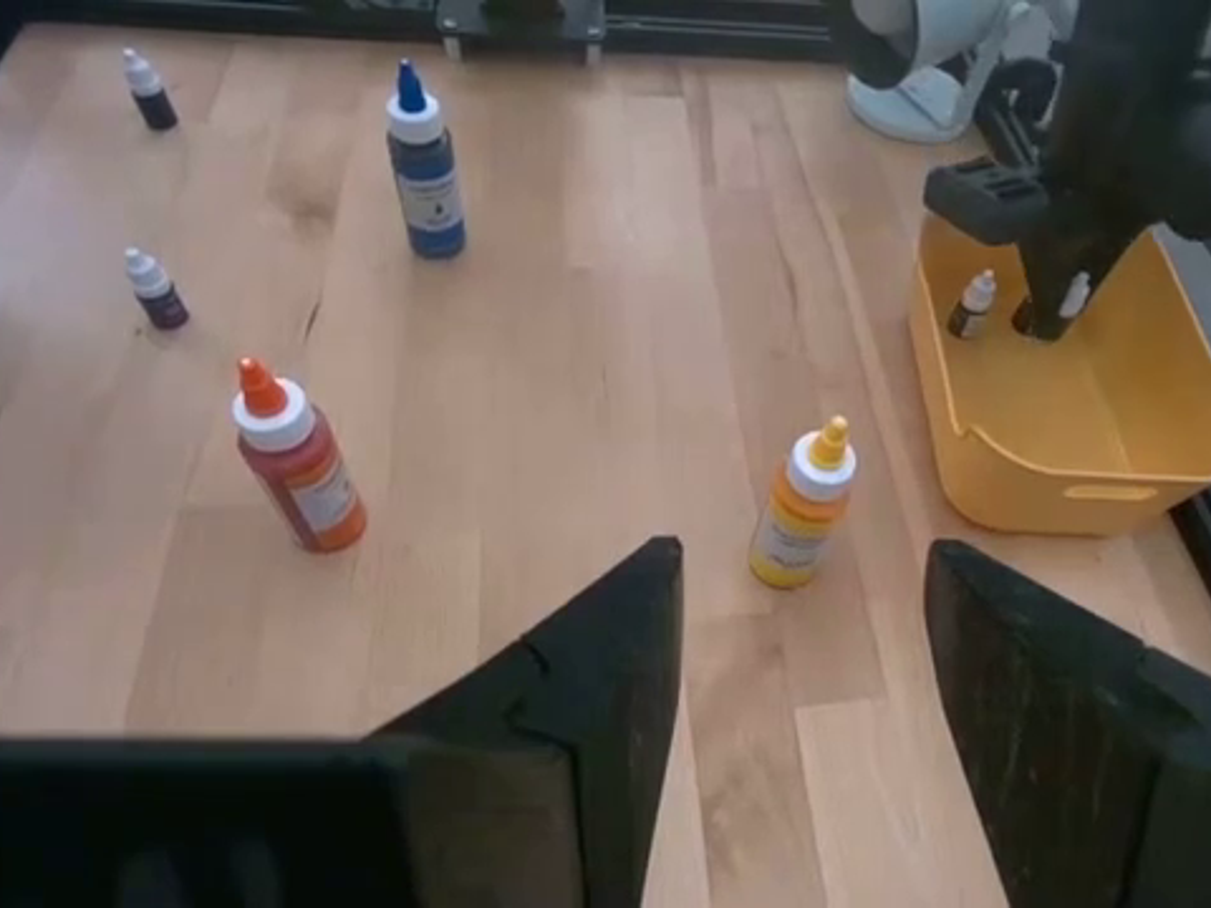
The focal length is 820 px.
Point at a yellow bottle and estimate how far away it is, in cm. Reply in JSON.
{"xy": [806, 508], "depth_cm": 34.8}
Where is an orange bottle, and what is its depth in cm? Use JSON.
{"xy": [288, 442], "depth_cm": 32.2}
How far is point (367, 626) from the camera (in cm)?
37.0
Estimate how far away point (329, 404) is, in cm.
43.3
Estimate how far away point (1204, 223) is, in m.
0.366
